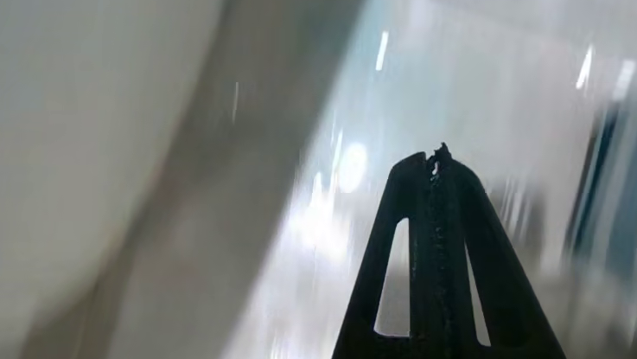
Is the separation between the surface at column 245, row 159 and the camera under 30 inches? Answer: yes
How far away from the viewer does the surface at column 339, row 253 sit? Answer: 13.4 inches
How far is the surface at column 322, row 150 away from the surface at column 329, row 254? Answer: 2.5 inches
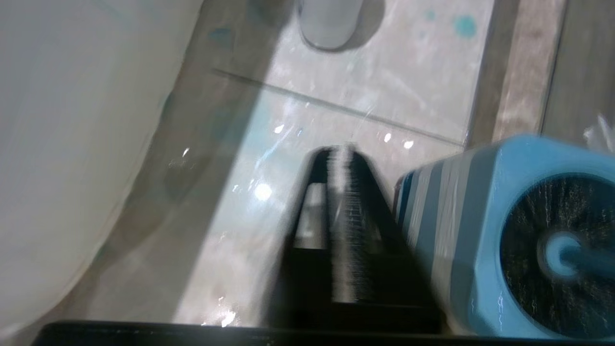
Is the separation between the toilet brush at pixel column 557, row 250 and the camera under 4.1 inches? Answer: no
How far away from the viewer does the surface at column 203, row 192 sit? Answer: 11.7 inches
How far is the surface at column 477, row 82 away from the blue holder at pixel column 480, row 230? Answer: 9.5 inches
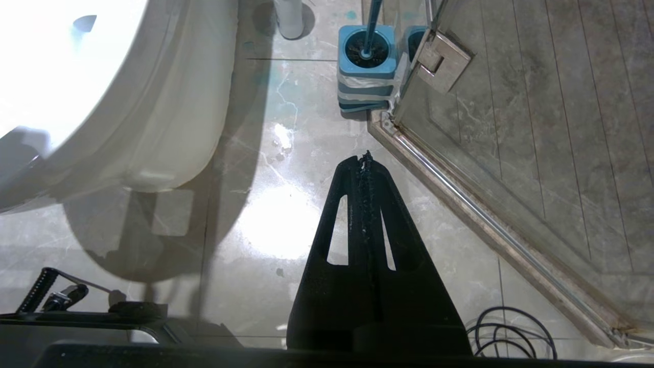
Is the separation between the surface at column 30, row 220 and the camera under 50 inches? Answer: yes
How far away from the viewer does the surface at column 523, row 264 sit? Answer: 23.8 inches
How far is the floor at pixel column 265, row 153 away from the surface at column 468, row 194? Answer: 16.2 inches
